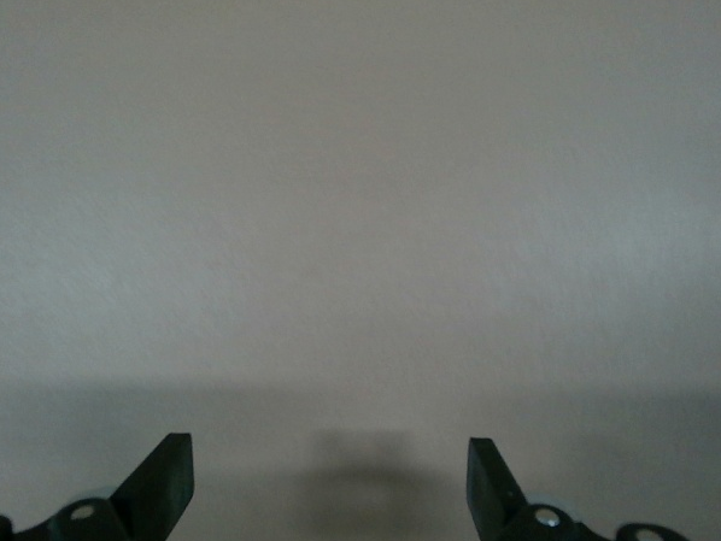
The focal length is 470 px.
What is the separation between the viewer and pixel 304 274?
0.228 meters

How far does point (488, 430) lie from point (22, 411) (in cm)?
22.6

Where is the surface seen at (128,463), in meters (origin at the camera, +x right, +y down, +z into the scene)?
(-0.111, 0.092, 0.219)

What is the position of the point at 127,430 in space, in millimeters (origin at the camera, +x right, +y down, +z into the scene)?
(-113, 77, 222)

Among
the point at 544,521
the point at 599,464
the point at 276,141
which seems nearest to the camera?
the point at 544,521

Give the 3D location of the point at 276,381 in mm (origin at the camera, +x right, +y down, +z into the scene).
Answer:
(-40, 53, 221)

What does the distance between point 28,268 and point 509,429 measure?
251 mm

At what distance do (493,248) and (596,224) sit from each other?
0.051 meters

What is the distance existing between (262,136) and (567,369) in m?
0.187

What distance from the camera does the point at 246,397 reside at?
0.221 metres

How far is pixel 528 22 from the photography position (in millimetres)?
241

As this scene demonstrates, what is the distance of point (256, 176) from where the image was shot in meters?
0.237

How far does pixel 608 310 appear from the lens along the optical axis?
218 mm

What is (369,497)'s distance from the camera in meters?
0.211

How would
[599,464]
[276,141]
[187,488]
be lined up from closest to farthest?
[187,488] < [599,464] < [276,141]

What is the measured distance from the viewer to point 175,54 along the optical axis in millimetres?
249

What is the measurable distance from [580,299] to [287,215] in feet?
0.481

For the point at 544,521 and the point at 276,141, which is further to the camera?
the point at 276,141

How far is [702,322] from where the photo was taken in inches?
8.45

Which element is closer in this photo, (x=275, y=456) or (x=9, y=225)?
(x=275, y=456)

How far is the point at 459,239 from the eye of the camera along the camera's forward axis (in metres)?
0.226
